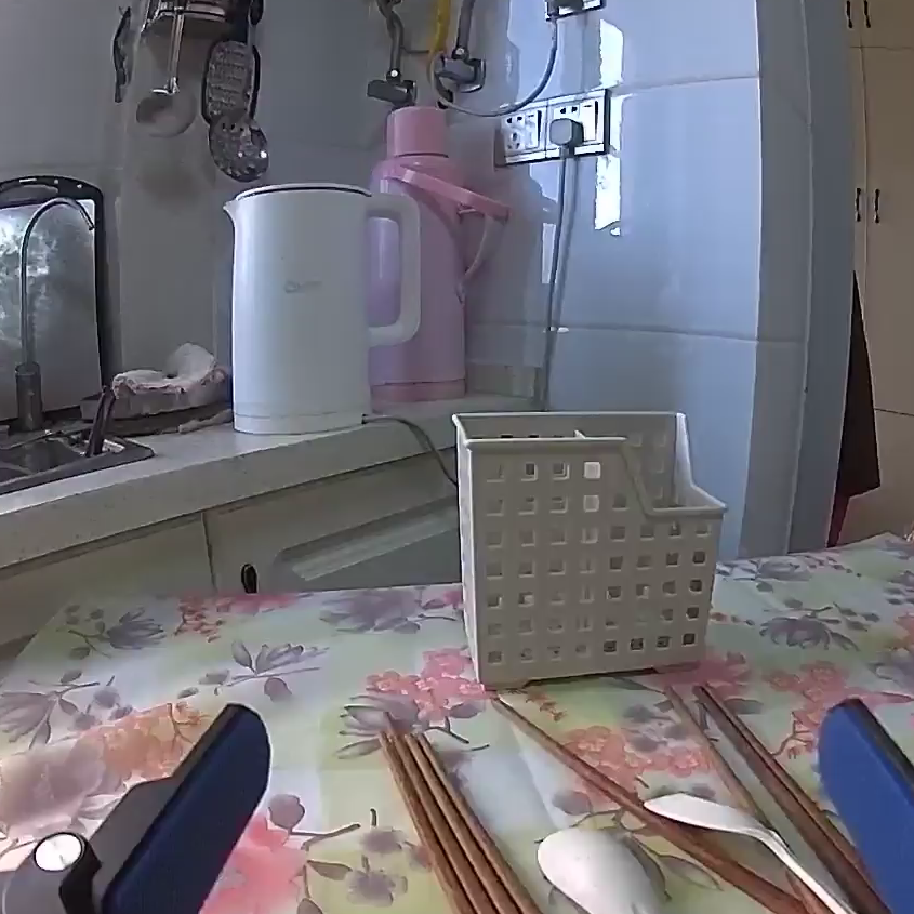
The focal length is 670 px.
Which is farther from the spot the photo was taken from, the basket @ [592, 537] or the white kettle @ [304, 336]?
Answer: the white kettle
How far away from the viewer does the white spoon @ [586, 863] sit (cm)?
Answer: 23.7 cm
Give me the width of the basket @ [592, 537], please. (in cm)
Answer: 14.5 cm
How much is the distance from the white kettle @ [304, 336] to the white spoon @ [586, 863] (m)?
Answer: 0.537 m
